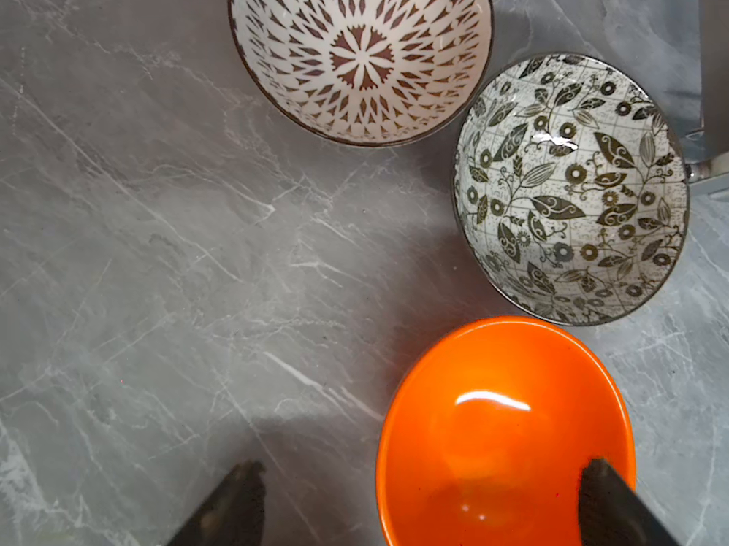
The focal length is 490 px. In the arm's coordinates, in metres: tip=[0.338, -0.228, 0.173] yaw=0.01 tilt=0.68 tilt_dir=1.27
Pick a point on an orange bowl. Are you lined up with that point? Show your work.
Orange bowl: pixel (506, 411)
Spot straight below the gripper: (351, 374)
Offset right in the picture ≈ 0.072 m
Offset up in the picture ≈ -0.016 m
Picture right, in the arm's axes = (cos(yaw), sin(yaw)) = (cos(0.01), sin(0.01)) = (1.000, 0.010)
Picture up, in the arm's axes = (-sin(yaw), cos(yaw)) = (-0.010, 1.000)
Move = offset right · picture right + offset up · picture up = 0.072 · (1.000, 0.010) + (-0.016) · (-0.010, 1.000) = (0.072, -0.015) m
New position = tip + move = (0.338, -0.228) + (0.072, -0.015) = (0.410, -0.243) m
Length of the move = √(0.072² + (-0.015)²) = 0.074 m
Lined up (within 0.02 m)? 0.074 ≥ 0.02, so no
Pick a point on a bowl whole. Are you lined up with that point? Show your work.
Bowl whole: pixel (360, 9)
Spot straight below the gripper: (351, 374)
Offset right in the picture ≈ -0.001 m
Offset up in the picture ≈ 0.173 m
Picture right, in the arm's axes = (cos(yaw), sin(yaw)) = (cos(0.01), sin(0.01)) = (1.000, 0.010)
Picture up, in the arm's axes = (-sin(yaw), cos(yaw)) = (-0.010, 1.000)
Move = offset right · picture right + offset up · picture up = -0.001 · (1.000, 0.010) + 0.173 · (-0.010, 1.000) = (-0.003, 0.173) m
New position = tip + move = (0.338, -0.228) + (-0.003, 0.173) = (0.335, -0.055) m
Length of the move = √((-0.003)² + 0.173²) = 0.173 m
Lined up (within 0.02 m)? 0.173 ≥ 0.02, so no
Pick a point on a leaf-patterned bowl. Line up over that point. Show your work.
Leaf-patterned bowl: pixel (569, 165)
Spot straight below the gripper: (351, 374)
Offset right in the picture ≈ 0.114 m
Offset up in the picture ≈ 0.102 m
Picture right, in the arm's axes = (cos(yaw), sin(yaw)) = (cos(0.01), sin(0.01)) = (1.000, 0.010)
Picture up, in the arm's axes = (-sin(yaw), cos(yaw)) = (-0.010, 1.000)
Move = offset right · picture right + offset up · picture up = 0.114 · (1.000, 0.010) + 0.102 · (-0.010, 1.000) = (0.113, 0.103) m
New position = tip + move = (0.338, -0.228) + (0.113, 0.103) = (0.451, -0.125) m
Length of the move = √(0.113² + 0.103²) = 0.153 m
Lined up to begin with (within 0.02 m)? 0.153 ≥ 0.02, so no
